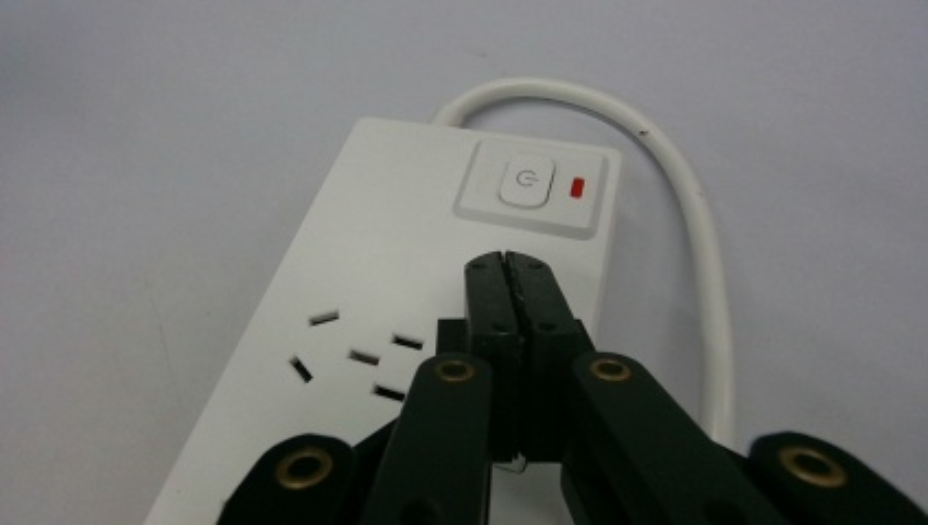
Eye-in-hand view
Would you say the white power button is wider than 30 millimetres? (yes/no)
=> no
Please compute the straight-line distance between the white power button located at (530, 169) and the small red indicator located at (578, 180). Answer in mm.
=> roughly 13 millimetres
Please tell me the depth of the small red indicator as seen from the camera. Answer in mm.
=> roughly 129 millimetres
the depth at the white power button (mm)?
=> roughly 132 millimetres
